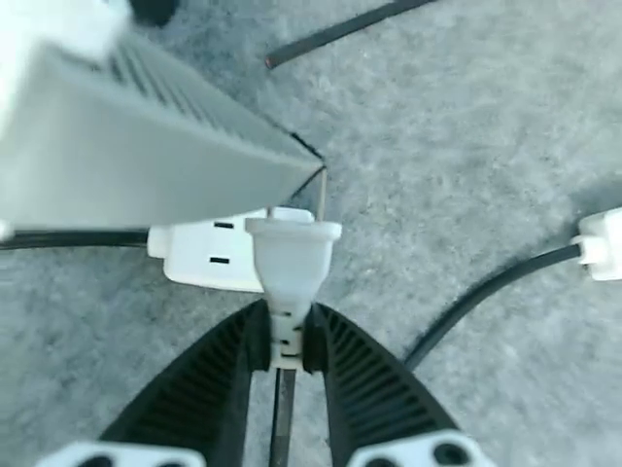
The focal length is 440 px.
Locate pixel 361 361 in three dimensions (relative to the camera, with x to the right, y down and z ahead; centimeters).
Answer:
(0.9, 2.9, 10.1)

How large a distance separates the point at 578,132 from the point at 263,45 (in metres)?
0.14

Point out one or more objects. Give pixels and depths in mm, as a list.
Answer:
- white plug [292, 243]: 105 mm

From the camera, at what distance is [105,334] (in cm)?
15.5

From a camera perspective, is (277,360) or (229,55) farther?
(229,55)

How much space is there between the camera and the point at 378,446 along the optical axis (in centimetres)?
7.9

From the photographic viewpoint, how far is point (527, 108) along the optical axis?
7.58 inches

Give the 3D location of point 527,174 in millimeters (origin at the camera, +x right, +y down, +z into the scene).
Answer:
(88, -25, 188)

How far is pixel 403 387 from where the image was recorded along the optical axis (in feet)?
0.30

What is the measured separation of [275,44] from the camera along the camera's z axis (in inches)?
7.16

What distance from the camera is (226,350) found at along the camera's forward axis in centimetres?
10.4

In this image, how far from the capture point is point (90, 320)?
0.15 metres

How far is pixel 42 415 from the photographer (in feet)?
0.49

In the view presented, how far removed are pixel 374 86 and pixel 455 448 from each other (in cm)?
14.7

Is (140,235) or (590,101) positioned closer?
(140,235)

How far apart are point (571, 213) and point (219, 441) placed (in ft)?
0.57

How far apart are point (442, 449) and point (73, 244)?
14.0 cm

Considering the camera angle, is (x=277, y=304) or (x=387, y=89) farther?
(x=387, y=89)
